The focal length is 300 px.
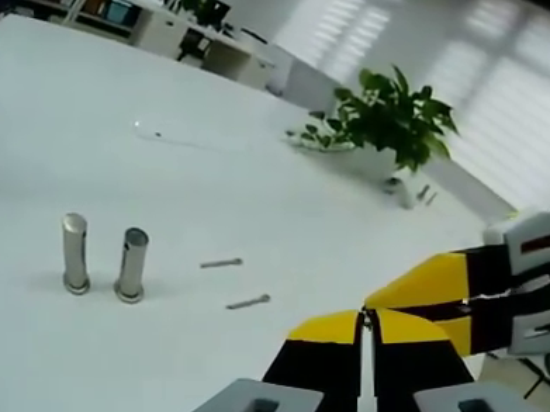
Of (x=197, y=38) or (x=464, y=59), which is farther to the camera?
(x=197, y=38)

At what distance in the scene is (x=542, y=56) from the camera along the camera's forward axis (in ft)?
4.92

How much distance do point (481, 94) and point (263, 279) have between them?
8.398 ft

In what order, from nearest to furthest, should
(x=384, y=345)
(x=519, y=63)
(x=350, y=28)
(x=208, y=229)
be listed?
(x=384, y=345) → (x=208, y=229) → (x=519, y=63) → (x=350, y=28)

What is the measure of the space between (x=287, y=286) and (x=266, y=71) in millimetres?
3188

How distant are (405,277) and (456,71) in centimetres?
276.7

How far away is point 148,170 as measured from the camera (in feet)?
1.25

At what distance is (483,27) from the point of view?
1.86 m

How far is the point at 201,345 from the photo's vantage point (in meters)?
0.23

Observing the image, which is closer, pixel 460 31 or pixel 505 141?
pixel 505 141

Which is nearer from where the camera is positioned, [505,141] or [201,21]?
[505,141]

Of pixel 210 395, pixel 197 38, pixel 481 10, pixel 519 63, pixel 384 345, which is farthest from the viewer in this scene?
pixel 197 38

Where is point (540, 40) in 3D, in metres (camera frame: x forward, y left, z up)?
(1.481, -2.180, 1.451)

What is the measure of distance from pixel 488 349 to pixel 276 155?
2.007 feet

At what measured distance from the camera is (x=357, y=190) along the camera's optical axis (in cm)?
77.0

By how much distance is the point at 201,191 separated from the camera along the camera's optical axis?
0.41 metres

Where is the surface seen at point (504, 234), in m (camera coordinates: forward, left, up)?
(0.104, -0.101, -0.015)

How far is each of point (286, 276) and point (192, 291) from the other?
0.12m

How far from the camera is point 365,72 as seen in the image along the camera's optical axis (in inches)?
33.52

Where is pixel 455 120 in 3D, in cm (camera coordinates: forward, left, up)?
(211.4, -150.1, 73.2)

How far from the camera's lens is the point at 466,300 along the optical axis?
0.11 m

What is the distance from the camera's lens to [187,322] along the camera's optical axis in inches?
9.34

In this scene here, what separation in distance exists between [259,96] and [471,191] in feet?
6.25
